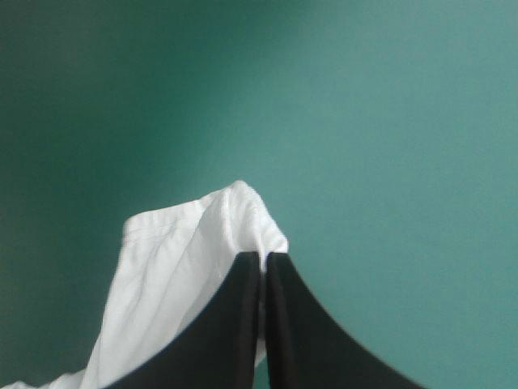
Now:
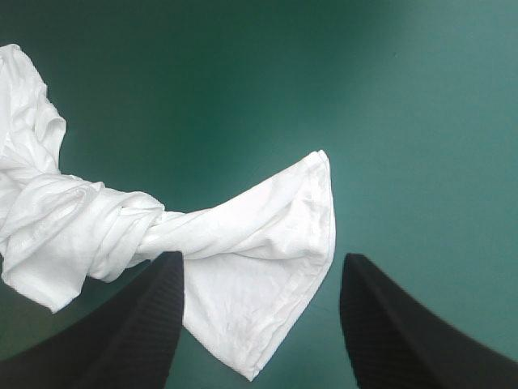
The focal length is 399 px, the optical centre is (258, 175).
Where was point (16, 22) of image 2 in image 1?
out of view
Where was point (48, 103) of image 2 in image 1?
out of view
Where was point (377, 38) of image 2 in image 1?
out of view
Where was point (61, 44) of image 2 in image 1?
out of view
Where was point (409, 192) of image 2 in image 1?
[437, 258]
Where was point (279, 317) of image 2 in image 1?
out of view
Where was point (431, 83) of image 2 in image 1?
[481, 79]
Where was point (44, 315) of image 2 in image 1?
out of view
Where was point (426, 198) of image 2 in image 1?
[460, 269]
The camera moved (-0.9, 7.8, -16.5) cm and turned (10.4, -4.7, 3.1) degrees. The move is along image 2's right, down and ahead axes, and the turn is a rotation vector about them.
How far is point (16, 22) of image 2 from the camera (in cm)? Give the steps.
Same point in image 1: out of view, so can't triangulate
Depth ≈ 56.3 cm
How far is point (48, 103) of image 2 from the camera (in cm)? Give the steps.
Same point in image 1: out of view, so can't triangulate
Depth ≈ 49.6 cm
